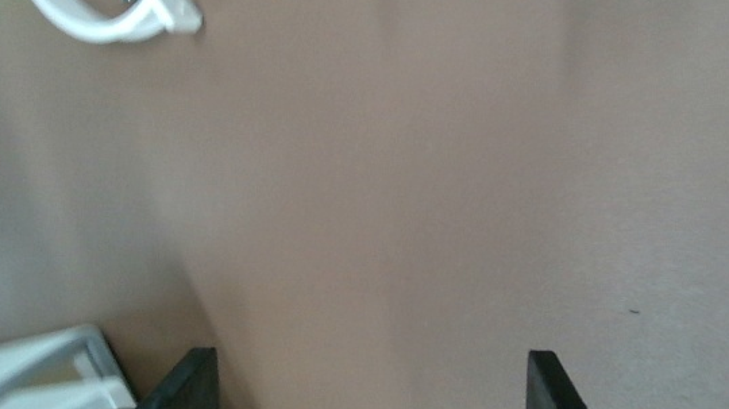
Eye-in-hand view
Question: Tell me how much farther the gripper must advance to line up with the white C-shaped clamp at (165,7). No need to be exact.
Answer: About 16 cm.

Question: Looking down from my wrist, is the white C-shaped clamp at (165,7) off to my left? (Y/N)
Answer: Y

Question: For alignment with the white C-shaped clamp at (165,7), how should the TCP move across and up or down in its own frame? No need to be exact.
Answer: Left 13 cm and up 15 cm.

